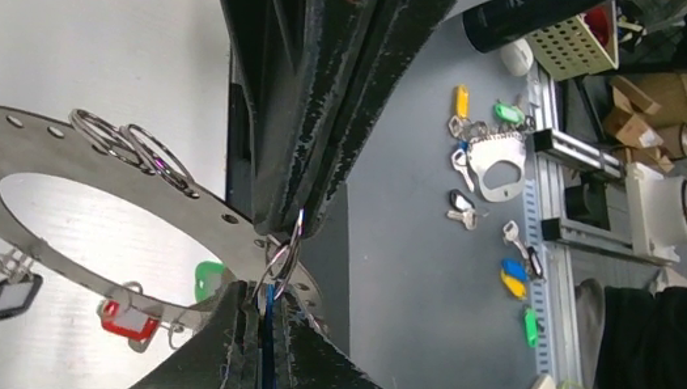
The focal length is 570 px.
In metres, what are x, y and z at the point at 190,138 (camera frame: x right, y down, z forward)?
(-0.116, -0.042, 0.423)

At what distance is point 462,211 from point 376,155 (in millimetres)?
146

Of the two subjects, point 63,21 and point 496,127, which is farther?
point 496,127

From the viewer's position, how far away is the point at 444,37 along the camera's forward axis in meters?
0.718

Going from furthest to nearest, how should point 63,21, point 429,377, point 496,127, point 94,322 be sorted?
point 496,127, point 429,377, point 63,21, point 94,322

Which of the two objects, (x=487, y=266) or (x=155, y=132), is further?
(x=487, y=266)

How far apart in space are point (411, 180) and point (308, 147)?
0.504m

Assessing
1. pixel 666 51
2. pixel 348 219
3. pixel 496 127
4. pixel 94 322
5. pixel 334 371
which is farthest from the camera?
pixel 666 51

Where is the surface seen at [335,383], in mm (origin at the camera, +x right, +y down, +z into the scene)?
(-1, 27, 81)

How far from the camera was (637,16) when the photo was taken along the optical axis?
3.590 meters

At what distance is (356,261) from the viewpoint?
1.733 ft

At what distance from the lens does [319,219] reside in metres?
0.128

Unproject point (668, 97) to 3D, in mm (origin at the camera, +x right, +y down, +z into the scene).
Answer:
(1873, -556, 3574)

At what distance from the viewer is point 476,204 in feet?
2.290

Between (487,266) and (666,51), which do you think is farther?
(666,51)

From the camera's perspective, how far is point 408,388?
0.548m

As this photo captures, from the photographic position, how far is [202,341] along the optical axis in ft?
0.317

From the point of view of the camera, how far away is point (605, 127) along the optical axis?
342.0 centimetres

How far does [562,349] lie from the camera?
0.781 m

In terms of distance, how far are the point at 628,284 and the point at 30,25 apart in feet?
3.569

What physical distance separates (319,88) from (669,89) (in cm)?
397.1

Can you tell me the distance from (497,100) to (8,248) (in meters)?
0.633

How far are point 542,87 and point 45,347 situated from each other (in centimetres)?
77.5
